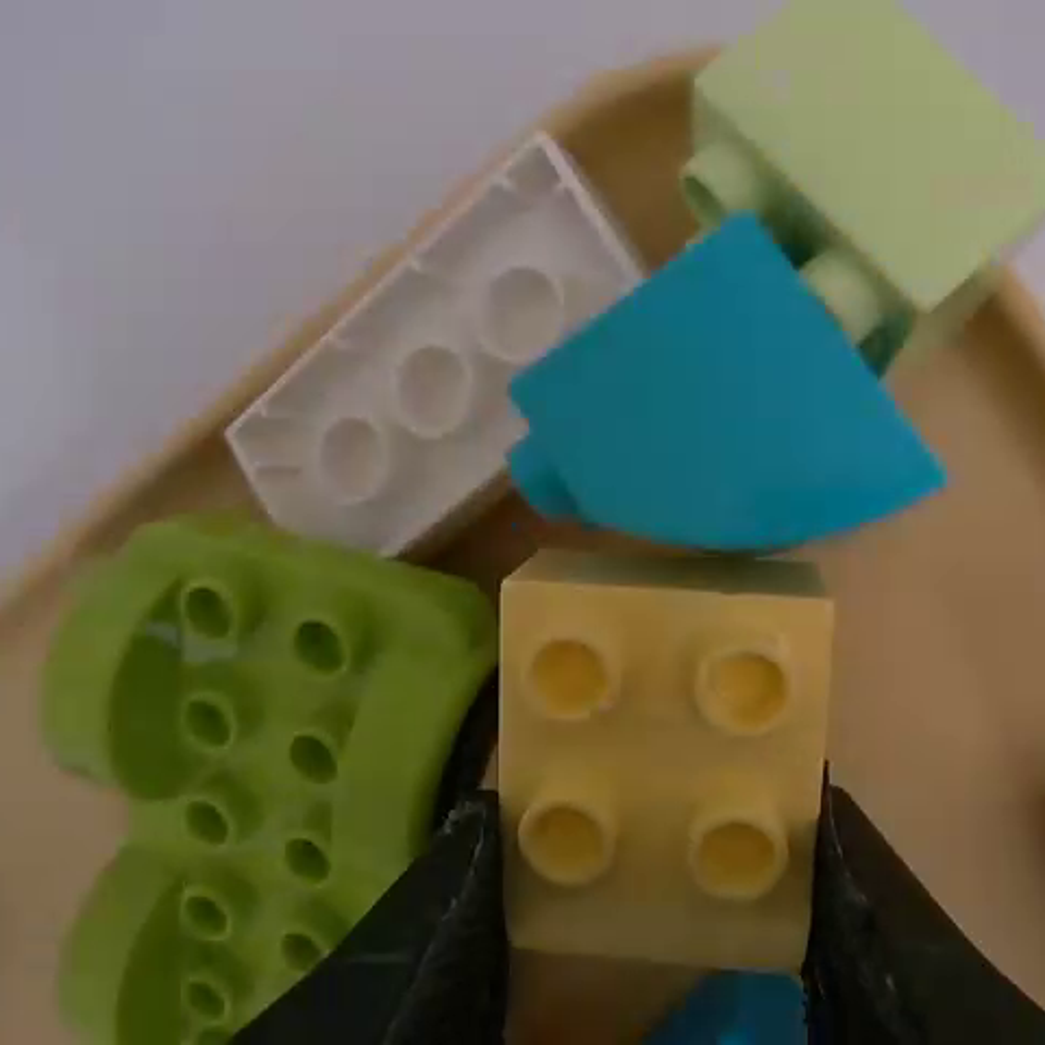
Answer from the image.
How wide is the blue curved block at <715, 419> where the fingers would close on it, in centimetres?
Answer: About 3.2 cm
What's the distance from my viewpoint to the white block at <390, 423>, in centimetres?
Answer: About 11.7 cm
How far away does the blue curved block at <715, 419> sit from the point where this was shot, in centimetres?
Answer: About 8.7 cm
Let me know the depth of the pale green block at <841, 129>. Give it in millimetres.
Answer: About 81 mm
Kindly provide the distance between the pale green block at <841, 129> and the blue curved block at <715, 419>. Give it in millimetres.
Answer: About 30 mm
